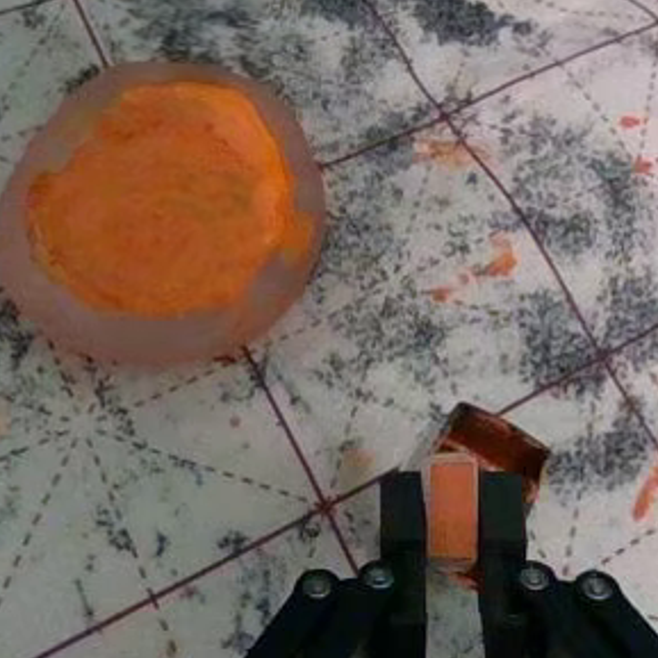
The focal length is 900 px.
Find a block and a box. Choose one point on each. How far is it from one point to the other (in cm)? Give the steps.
Block: at (454, 504), depth: about 15.2 cm
Box: at (502, 442), depth: about 22.0 cm
Difference in the image plane: about 1.7 cm
Depth difference = 22.0 - 15.2 = 6.8 cm
Straight-line distance = sqrt(difference in the image plane^2 + depth difference^2) = sqrt(1.7^2 + 6.8^2) = 7.0 cm
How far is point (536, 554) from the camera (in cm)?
25.1
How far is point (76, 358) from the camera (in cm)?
25.5
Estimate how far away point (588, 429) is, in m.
0.271
